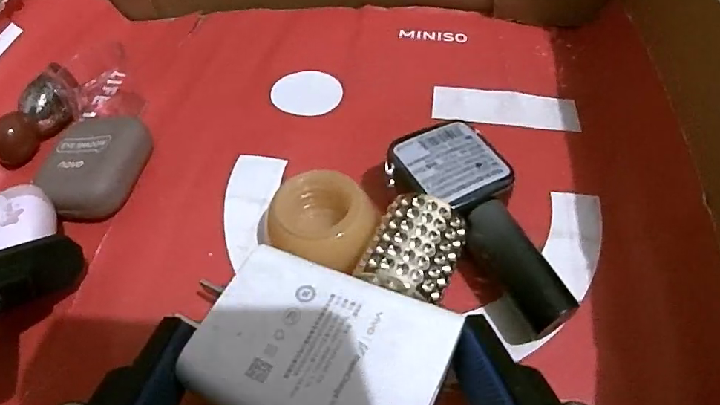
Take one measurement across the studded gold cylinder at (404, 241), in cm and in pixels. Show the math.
Physical size ~ 2.4 cm
Edge pixels: (376, 229), (456, 264)
Apparent size = sqrt((456 - 376)**2 + (264 - 229)**2) = 87 px
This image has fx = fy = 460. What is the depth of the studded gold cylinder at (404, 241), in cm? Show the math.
Distance = focal length * physical size / apparent size = 460 * 2.4 / 87 = 12.7 cm
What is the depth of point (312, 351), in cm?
9.8
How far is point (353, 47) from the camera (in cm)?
21.7
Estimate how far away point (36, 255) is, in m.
0.123
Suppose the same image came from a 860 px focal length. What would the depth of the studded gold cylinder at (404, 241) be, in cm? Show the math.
Distance = focal length * physical size / apparent size = 860 * 2.4 / 87 = 23.7 cm
